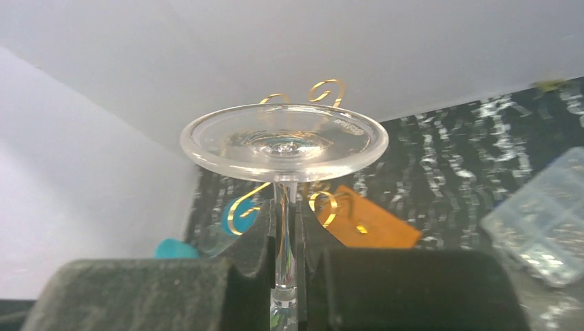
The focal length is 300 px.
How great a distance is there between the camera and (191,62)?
659 mm

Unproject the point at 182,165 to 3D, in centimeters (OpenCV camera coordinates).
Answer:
(-38.7, -1.0, 105.0)

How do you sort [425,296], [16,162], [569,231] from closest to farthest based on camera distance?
[425,296] → [569,231] → [16,162]

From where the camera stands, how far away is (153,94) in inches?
30.23

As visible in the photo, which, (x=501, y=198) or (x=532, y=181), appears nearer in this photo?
(x=532, y=181)

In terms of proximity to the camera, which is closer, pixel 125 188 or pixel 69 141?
pixel 69 141

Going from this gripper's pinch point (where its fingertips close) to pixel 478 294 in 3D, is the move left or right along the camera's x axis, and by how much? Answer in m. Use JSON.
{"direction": "right", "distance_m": 0.022}

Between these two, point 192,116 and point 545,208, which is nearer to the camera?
point 545,208

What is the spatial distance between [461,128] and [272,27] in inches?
17.85

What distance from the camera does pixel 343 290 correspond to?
0.03 meters

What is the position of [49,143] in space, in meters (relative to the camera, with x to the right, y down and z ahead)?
(-0.586, -0.061, 0.710)

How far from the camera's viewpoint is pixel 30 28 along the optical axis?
61.7cm

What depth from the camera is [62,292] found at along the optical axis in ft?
0.10

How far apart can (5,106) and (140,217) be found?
0.41 meters

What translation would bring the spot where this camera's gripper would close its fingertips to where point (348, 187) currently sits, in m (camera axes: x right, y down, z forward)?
(0.132, 0.026, 0.549)

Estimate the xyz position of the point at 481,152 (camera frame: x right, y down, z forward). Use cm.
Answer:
(38.6, -3.4, 60.5)

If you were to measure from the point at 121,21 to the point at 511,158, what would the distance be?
31.75 inches

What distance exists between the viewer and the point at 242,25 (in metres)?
0.57

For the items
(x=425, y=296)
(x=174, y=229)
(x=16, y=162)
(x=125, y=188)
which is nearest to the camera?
(x=425, y=296)

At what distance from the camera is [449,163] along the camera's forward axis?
62.8 centimetres

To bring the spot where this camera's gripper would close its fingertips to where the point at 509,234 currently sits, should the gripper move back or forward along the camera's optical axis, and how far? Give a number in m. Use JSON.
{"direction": "forward", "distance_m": 0.346}

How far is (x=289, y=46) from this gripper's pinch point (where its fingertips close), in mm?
522

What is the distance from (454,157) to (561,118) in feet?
0.64

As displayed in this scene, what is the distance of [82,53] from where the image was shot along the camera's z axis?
66.4 cm

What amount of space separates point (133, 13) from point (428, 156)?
0.67m

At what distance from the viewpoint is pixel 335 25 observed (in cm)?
54.8

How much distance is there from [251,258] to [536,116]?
0.72 m
